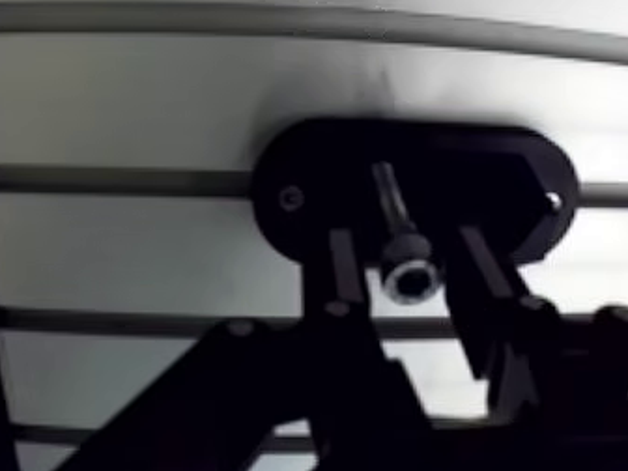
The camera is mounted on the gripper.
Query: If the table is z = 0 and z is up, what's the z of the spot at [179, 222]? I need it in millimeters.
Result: 0 millimetres
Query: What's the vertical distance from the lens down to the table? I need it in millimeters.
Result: 207 millimetres
